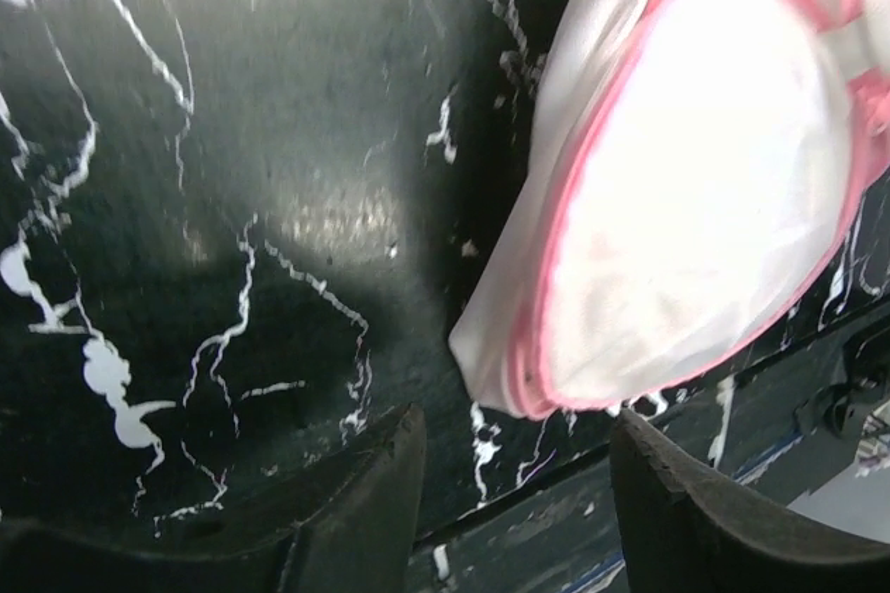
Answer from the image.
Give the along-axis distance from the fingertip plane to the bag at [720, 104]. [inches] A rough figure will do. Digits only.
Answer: 3
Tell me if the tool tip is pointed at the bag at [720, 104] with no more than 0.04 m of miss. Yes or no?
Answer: No.
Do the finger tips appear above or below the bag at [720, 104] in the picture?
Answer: Below.
